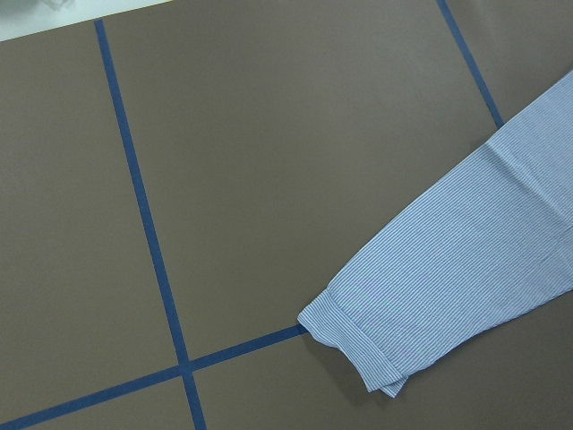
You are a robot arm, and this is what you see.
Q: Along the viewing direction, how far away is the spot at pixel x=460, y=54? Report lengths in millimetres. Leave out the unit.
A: 488
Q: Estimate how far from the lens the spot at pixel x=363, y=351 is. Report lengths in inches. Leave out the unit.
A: 15.5
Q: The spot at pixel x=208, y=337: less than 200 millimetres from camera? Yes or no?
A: No
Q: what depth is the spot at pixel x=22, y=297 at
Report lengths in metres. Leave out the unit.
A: 0.397
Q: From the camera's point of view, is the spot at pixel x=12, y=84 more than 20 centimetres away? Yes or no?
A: Yes
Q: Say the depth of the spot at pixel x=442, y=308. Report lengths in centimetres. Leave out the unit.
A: 41.2
